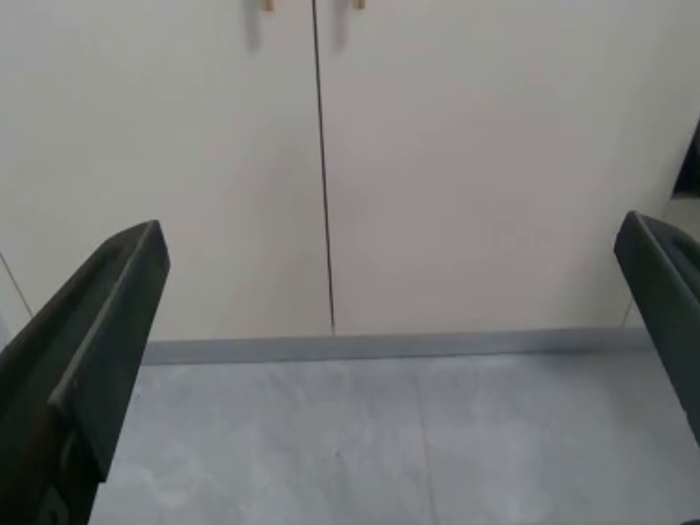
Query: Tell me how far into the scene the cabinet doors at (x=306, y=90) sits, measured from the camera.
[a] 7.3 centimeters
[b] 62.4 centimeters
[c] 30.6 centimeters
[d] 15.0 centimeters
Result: b
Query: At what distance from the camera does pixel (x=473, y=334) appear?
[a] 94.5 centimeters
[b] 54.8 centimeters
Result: a
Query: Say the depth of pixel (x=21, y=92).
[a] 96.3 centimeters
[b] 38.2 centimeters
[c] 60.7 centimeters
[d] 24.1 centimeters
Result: c
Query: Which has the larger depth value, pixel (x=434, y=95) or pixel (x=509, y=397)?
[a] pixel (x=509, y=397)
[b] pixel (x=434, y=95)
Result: a
